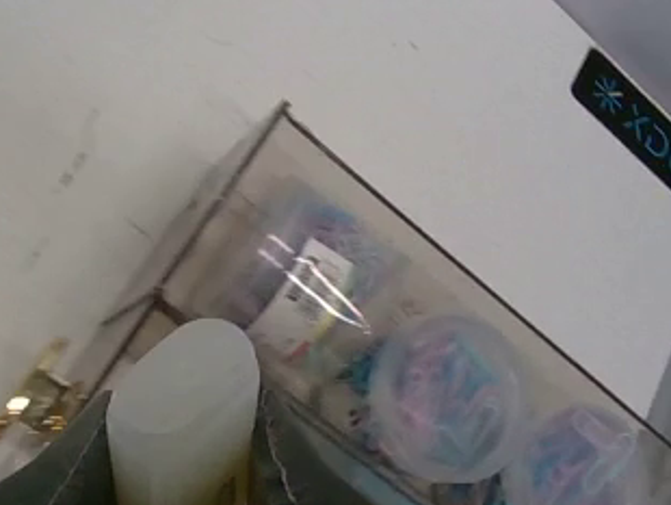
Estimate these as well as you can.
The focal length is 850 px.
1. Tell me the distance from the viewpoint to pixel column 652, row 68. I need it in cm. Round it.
Its depth is about 46 cm.
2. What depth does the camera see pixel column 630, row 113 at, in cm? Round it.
About 46 cm.
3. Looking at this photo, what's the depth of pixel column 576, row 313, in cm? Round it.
Looks like 41 cm.
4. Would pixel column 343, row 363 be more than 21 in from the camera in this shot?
No
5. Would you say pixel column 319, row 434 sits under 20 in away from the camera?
Yes
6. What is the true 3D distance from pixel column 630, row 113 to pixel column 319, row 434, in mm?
roughly 270 mm
